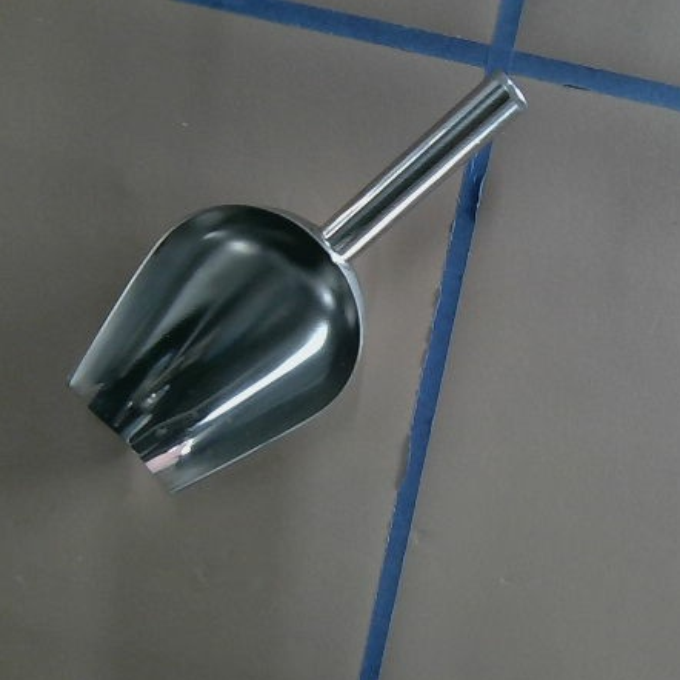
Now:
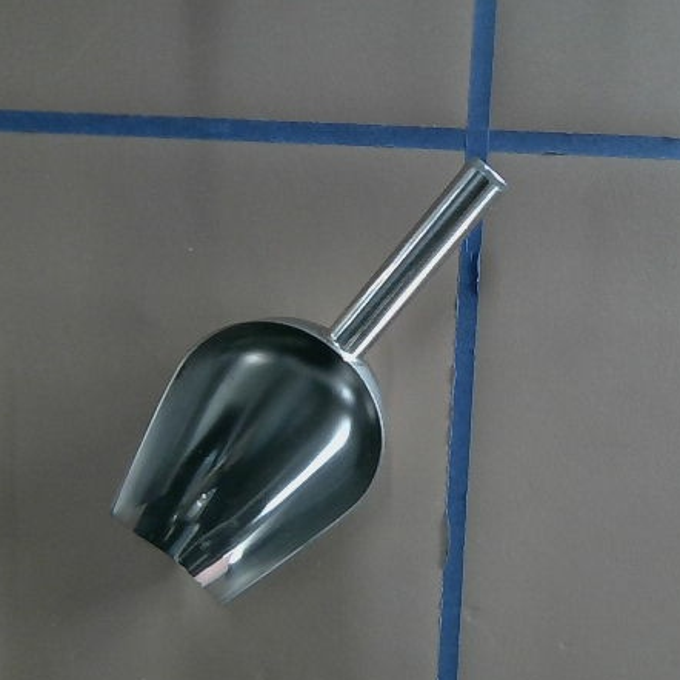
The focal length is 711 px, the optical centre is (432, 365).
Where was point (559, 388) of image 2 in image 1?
[540, 328]
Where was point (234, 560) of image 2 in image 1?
[186, 452]
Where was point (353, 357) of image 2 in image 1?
[342, 259]
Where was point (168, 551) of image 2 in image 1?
[120, 433]
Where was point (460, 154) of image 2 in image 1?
[480, 70]
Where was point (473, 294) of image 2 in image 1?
[470, 219]
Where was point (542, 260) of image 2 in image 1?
[545, 195]
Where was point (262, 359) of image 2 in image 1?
[246, 249]
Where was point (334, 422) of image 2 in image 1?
[311, 326]
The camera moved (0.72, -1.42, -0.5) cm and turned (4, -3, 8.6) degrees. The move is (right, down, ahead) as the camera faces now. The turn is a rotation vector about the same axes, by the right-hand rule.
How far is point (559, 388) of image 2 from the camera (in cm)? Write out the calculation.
Same point in image 1: (540, 328)
Lens distortion: small
With the camera's turn undone = (540, 328) rotated by (-4, 3, -8.6) degrees = (575, 359)
Disparity in y = 359 − 388 = -29 px
Pixels from centre = 359 − 365 = -6 px
Depth = (focal length × move down − pixels from centre × move ahead) / disparity = (711 × (-1.42) − (-6) × (-0.5)) / (-29) = (-1009.62 − 3) / (-29) = -1012.62 / (-29) = 34.9 cm
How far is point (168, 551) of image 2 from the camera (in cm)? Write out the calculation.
Same point in image 1: (120, 433)
Lens distortion: small
With the camera's turn undone = (120, 433) rotated by (-4, 3, -8.6) degrees = (177, 524)
Disparity in y = 524 − 551 = -27 px
Pixels from centre = 524 − 365 = 159 px
Depth = (focal length × move down − pixels from centre × move ahead) / disparity = (711 × (-1.42) − 159 × (-0.5)) / (-27) = (-1009.62 − (-79.5)) / (-27) = -930.12 / (-27) = 34.4 cm
